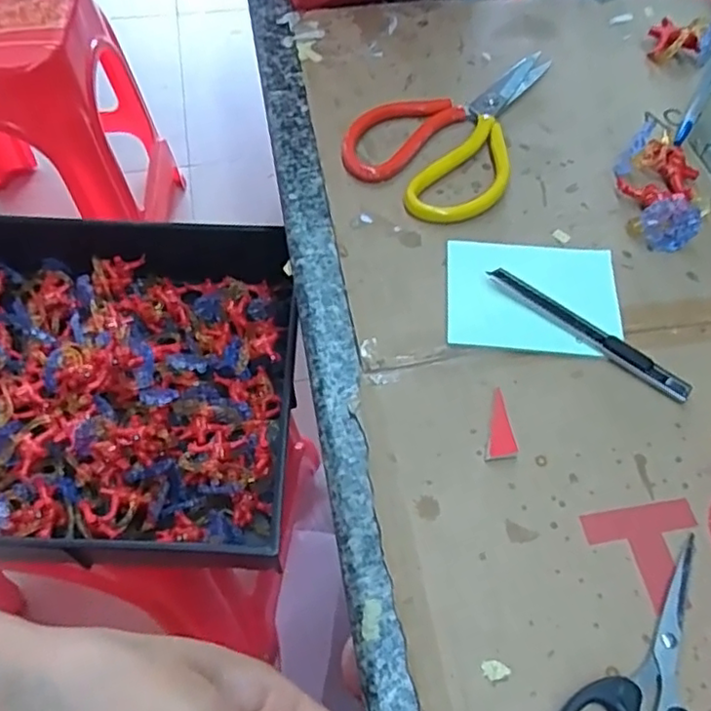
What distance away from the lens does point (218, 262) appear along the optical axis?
0.659 metres

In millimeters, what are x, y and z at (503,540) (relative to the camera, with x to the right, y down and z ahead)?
(71, 89, 298)

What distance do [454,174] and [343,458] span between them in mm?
216

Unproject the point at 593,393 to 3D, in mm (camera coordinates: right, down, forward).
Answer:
(130, 21, 340)

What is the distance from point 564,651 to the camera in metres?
0.273

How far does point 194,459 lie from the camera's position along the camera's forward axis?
0.526 metres

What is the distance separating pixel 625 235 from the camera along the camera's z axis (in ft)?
1.329

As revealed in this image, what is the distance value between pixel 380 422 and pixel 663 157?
0.893ft

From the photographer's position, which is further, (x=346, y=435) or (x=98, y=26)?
(x=98, y=26)

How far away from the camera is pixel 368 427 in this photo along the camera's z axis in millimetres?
330

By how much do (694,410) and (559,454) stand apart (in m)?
0.084

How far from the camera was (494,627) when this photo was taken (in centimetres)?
27.6

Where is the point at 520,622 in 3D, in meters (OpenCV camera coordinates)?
(0.074, 0.120, 0.278)

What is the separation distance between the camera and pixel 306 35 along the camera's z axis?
50.6 centimetres

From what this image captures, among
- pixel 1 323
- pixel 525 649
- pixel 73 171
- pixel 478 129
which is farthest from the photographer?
pixel 73 171

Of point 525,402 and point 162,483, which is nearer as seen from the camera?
point 525,402

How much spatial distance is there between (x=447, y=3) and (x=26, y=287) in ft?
1.592

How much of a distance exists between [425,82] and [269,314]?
26.9 cm

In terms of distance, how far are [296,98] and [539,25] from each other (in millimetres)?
217

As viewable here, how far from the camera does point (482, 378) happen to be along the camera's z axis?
0.341m

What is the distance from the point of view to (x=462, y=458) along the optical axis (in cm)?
31.9

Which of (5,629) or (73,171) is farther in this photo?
(73,171)

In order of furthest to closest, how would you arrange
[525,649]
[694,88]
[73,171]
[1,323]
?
[73,171] > [1,323] > [694,88] > [525,649]
